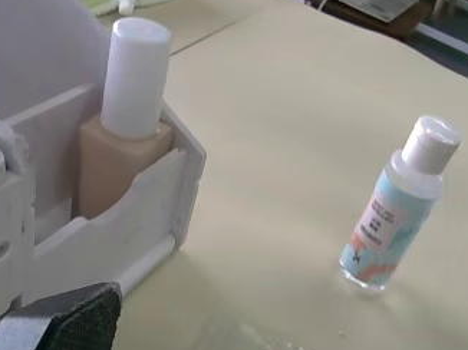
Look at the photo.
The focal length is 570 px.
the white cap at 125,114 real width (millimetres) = 23
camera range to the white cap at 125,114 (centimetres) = 23.8
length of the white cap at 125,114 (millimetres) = 48
